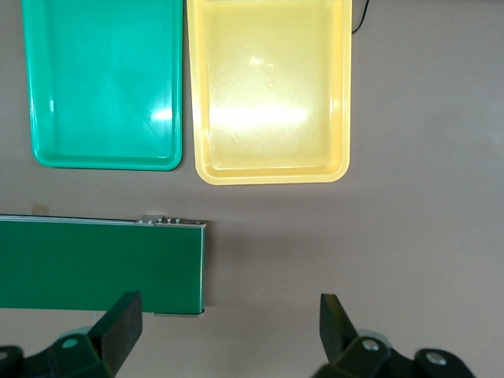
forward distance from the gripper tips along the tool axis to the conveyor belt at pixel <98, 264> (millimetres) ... 324
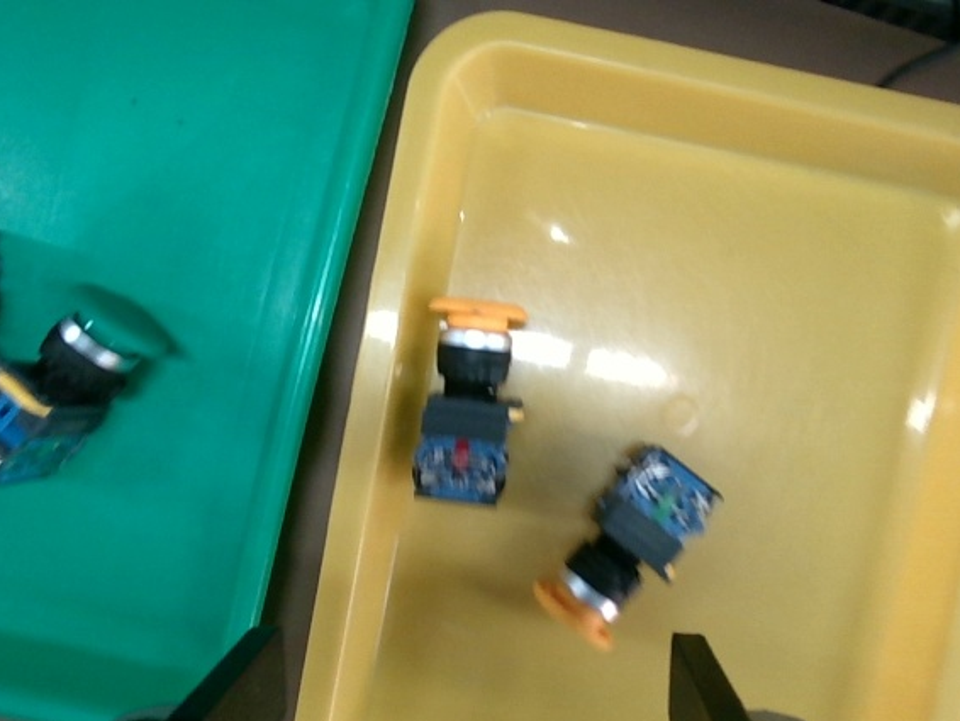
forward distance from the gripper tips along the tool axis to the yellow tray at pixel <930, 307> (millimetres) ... 129
